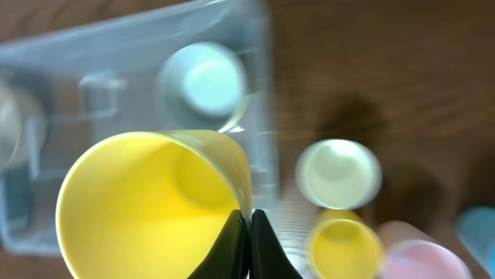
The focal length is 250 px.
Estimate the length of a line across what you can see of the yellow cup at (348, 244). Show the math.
Real span ≈ 7.6 cm
Opposite edges: (308, 244), (380, 244)
Apparent span = 380 − 308 = 72 px
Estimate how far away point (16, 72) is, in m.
0.380
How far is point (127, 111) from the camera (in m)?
0.446
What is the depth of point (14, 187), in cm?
53.7
